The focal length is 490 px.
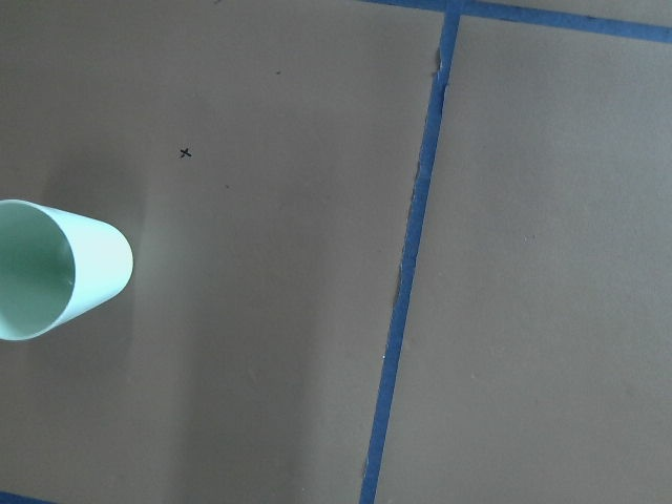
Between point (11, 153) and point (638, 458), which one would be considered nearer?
point (638, 458)

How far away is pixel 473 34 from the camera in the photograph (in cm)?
32.1

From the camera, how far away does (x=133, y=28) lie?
33.6 cm

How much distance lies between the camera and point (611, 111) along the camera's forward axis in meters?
0.317

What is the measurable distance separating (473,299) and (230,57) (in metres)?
0.234

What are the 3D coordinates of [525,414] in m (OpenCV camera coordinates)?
(0.127, 0.111, 0.328)

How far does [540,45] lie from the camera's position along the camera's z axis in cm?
31.8

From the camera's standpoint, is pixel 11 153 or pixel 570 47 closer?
pixel 570 47

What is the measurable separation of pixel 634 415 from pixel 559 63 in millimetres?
239

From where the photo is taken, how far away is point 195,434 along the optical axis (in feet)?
1.129

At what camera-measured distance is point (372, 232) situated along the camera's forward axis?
0.330 metres

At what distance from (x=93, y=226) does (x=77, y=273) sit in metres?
0.051

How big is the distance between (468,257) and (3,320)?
0.285 meters

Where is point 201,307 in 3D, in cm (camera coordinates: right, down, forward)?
(-9.6, 4.0, 34.0)

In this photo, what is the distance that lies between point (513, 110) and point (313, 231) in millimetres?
156

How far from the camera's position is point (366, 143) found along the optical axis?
1.077ft

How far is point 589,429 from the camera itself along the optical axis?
0.326m

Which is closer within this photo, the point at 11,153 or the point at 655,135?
the point at 655,135

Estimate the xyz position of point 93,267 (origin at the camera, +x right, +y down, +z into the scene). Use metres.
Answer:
(-0.141, 0.010, 0.281)

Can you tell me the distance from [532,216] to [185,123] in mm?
244

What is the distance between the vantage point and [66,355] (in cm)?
34.8
